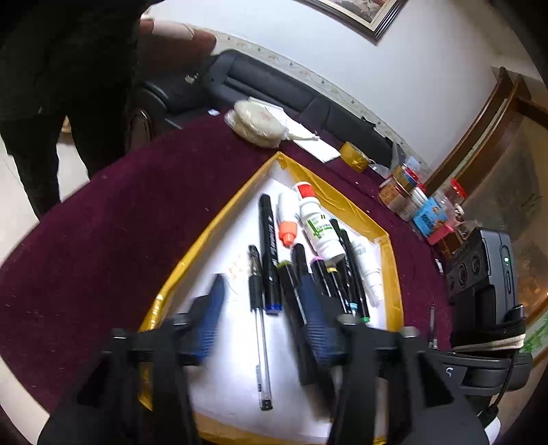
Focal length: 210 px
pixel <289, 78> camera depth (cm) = 128
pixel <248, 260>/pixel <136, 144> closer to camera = pixel <248, 260>
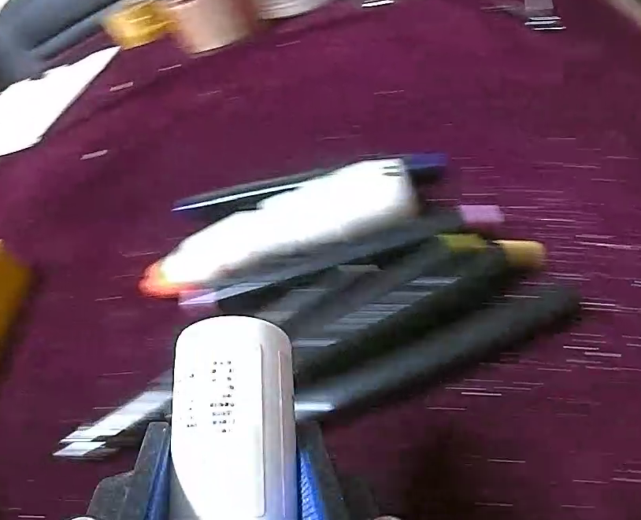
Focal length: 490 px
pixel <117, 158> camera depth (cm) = 38
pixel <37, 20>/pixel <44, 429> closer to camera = pixel <44, 429>
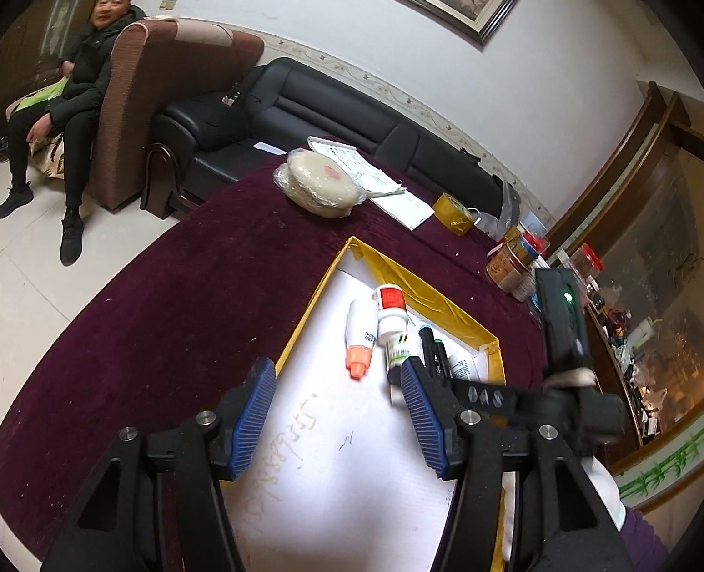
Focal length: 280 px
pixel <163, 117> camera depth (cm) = 82
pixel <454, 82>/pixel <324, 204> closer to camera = pixel <324, 204>
